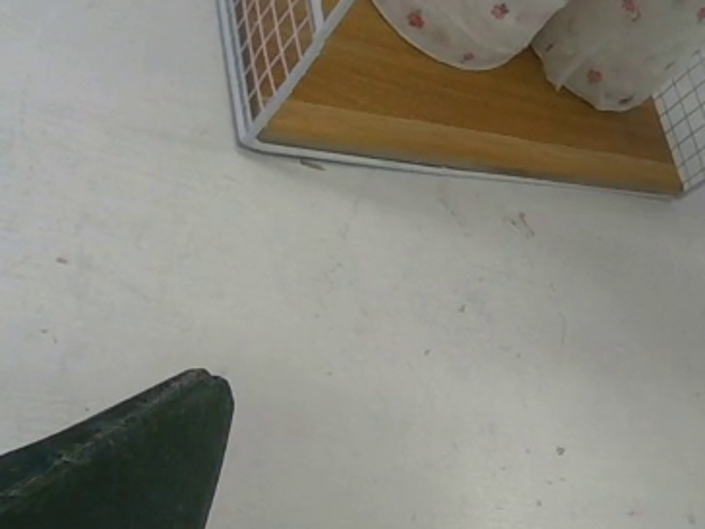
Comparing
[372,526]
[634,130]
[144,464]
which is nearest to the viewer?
[144,464]

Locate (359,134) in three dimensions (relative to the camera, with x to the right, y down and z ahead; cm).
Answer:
(0.5, -6.3, 41.5)

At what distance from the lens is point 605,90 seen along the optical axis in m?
0.501

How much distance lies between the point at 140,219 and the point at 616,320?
10.35 inches

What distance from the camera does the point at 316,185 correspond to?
40.8 cm

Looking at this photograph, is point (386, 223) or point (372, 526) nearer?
point (372, 526)

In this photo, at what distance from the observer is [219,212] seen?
0.379 metres

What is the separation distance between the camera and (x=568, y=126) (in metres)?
0.495

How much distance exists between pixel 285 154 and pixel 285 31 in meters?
0.056

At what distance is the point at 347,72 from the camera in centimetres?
42.9

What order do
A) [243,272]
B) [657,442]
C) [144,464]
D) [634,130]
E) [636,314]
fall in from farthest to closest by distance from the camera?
[634,130] → [636,314] → [657,442] → [243,272] → [144,464]

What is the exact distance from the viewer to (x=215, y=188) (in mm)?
384

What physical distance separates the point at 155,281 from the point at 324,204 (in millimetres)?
91

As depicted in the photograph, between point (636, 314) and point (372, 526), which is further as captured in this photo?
point (636, 314)

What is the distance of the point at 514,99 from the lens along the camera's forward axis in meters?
0.481

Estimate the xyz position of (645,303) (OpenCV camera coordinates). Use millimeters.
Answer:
(177, 23, 484)

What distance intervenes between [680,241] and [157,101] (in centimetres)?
33.2

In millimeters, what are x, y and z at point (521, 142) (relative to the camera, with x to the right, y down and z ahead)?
(97, -69, 469)

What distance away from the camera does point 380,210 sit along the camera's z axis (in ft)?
1.377

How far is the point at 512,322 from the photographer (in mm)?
429

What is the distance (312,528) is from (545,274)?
0.645 ft

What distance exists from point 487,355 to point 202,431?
0.285 meters

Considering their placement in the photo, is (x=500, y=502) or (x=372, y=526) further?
(x=500, y=502)
